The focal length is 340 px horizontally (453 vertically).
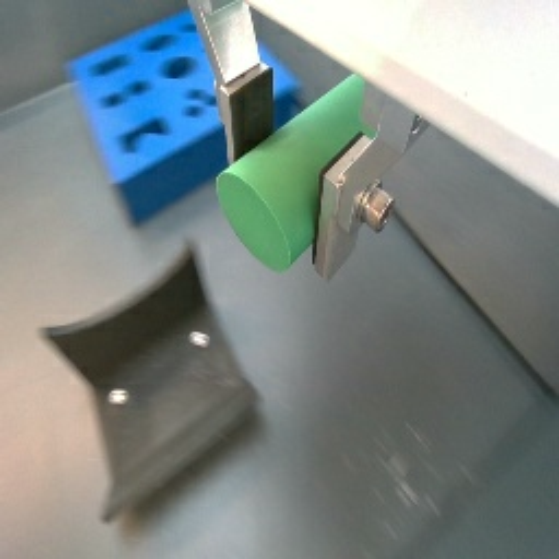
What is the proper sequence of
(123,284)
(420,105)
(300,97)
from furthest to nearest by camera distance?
(300,97) > (123,284) > (420,105)

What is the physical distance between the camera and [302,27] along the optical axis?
8.1cm

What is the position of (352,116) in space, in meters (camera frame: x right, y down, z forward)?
(0.032, -0.050, 0.138)

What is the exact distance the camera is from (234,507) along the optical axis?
254mm

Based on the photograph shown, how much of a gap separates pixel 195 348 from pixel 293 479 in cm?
11.9

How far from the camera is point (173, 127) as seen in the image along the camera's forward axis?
385 mm

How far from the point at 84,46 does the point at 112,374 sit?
435 mm

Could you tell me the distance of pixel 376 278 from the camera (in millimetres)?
338

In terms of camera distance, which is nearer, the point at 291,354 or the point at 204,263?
the point at 291,354

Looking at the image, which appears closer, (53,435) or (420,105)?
(420,105)

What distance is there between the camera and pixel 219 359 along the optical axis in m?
0.30

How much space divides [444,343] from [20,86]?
24.74 inches

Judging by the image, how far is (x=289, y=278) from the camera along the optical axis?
344mm

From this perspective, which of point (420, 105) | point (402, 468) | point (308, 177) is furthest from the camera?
point (402, 468)

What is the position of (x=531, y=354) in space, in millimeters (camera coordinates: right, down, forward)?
(215, 47, 281)

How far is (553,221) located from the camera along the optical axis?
273 mm

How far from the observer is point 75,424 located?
28.9 cm

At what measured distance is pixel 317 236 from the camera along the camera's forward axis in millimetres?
127

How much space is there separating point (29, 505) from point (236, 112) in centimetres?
28.5

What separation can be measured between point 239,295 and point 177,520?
0.507 ft

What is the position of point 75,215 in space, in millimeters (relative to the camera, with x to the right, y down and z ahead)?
(-236, -58, 404)

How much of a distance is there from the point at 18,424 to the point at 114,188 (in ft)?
0.73

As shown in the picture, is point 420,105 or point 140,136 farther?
point 140,136
